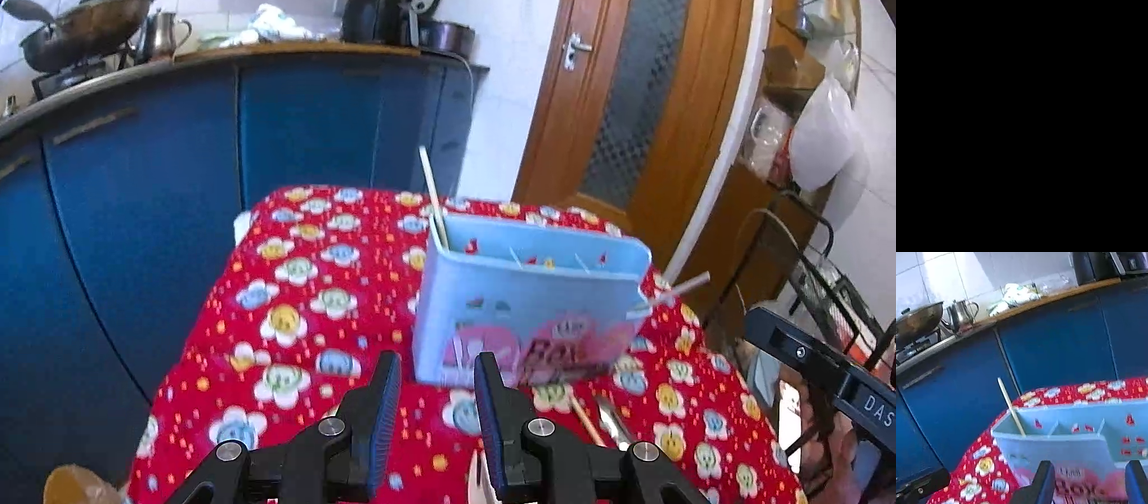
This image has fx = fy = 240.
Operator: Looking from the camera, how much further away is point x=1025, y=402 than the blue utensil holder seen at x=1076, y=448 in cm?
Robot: 38.6 cm
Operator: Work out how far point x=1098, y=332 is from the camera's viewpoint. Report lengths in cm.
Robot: 99.1 cm
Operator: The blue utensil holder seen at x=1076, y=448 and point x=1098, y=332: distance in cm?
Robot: 86.3 cm
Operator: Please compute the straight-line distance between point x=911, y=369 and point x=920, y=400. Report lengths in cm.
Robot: 10.7 cm
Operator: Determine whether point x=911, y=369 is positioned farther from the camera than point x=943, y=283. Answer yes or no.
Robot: No
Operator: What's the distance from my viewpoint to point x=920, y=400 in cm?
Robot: 74.8 cm
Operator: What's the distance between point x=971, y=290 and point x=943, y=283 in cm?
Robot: 16.6 cm
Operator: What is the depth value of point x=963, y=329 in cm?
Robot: 114.9 cm
